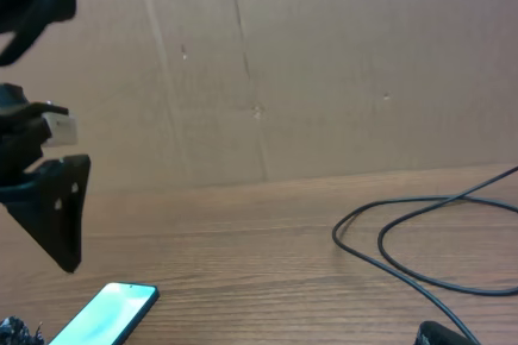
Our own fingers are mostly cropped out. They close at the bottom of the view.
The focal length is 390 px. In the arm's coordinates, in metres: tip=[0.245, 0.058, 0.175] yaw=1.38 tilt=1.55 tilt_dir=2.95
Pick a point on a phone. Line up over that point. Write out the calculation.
Phone: pixel (89, 340)
Going straight down, the gripper lands: below the picture
Gap right in the picture ≈ -0.174 m
Gap up in the picture ≈ 0.205 m
Picture right, in the arm's axes = (cos(yaw), sin(yaw)) = (cos(1.38), sin(1.38)) = (0.190, 0.982)
Picture up, in the arm's axes = (-sin(yaw), cos(yaw)) = (-0.982, 0.190)
Move = gap right × picture right + gap up × picture up = -0.174 × (0.190, 0.982) + 0.205 × (-0.982, 0.190) = (-0.234, -0.132) m
New position = tip + move = (0.245, 0.058) + (-0.234, -0.132) = (0.011, -0.074) m
Length of the move = √((-0.234)² + (-0.132)²) = 0.269 m
Already lined up (within 0.02 m)? 0.269 ≥ 0.02, so no
